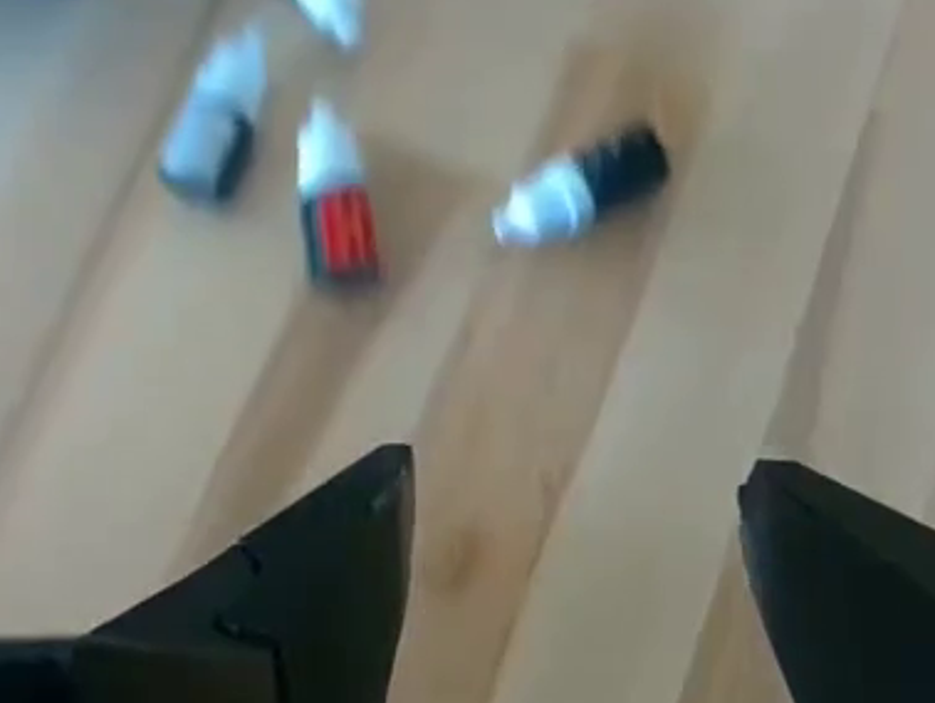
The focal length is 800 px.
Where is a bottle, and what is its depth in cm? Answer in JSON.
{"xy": [599, 176], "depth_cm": 21.6}
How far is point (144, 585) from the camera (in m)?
0.205
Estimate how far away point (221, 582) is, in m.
0.066
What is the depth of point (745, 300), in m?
0.231
